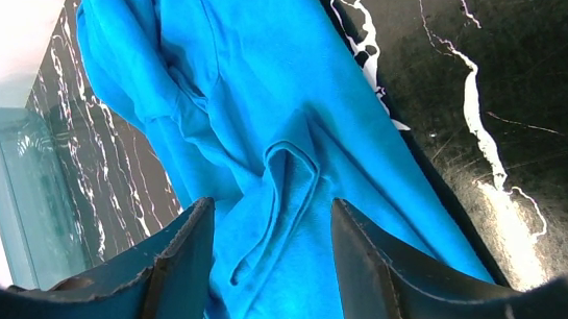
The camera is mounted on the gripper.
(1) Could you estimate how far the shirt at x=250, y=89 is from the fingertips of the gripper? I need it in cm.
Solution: The shirt at x=250, y=89 is 10.8cm away.
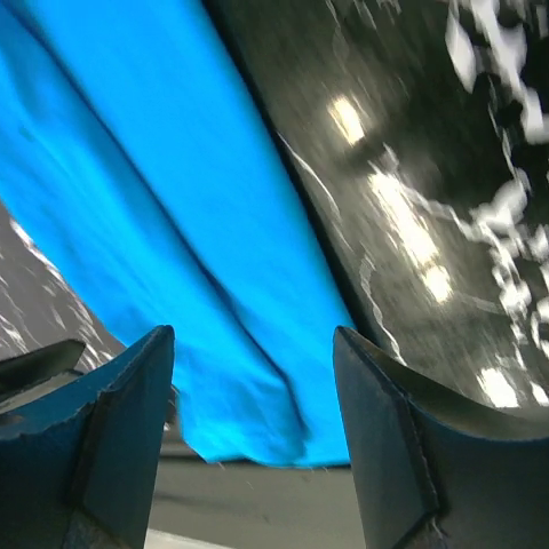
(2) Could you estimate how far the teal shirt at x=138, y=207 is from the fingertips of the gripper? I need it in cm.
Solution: The teal shirt at x=138, y=207 is 11.0cm away.
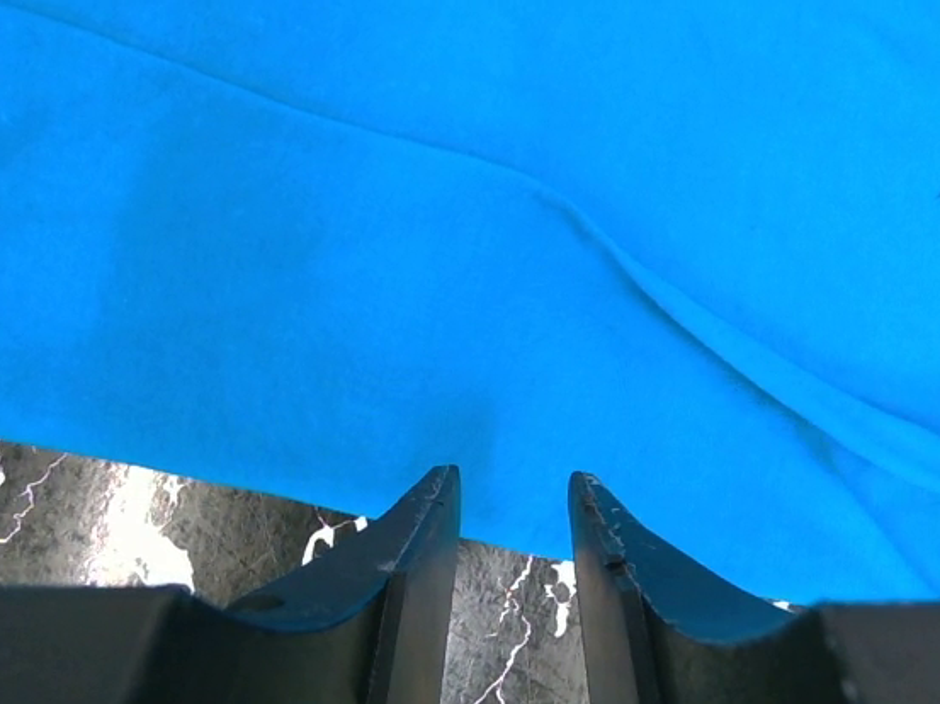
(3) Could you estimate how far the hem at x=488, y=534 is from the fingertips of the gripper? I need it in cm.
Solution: The hem at x=488, y=534 is 6.7cm away.
